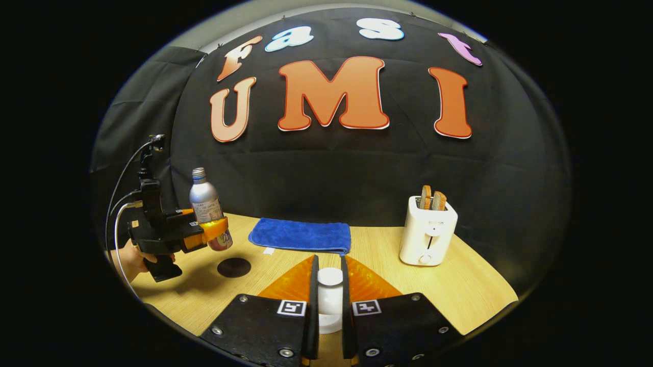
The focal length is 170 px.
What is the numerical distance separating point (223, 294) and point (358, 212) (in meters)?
0.506

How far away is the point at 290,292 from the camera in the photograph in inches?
3.29

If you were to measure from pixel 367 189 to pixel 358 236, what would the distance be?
0.604ft

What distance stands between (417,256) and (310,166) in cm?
44.2

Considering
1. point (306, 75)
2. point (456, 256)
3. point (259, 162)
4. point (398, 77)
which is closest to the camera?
point (456, 256)

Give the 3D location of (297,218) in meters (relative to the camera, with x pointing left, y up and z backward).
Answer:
(0.120, -0.137, -0.619)

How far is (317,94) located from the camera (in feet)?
1.473

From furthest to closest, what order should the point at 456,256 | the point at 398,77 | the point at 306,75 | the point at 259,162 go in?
the point at 259,162
the point at 306,75
the point at 398,77
the point at 456,256

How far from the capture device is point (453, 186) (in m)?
0.451

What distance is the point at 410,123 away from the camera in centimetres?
42.2

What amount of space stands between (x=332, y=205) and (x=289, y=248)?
9.04 inches

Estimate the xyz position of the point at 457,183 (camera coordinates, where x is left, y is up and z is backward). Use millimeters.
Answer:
(-460, 17, -442)

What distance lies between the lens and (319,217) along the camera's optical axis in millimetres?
600

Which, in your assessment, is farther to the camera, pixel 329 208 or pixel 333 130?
pixel 329 208

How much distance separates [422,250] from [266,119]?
65.8 centimetres

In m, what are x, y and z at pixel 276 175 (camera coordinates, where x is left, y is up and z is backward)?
(0.188, 0.054, -0.571)

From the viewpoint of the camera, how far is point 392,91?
0.396m

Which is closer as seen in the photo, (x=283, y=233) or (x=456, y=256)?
(x=456, y=256)

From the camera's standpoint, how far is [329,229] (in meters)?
0.535

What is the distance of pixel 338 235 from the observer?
1.624ft

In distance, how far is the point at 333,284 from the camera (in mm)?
103

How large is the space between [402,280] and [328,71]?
0.715 metres
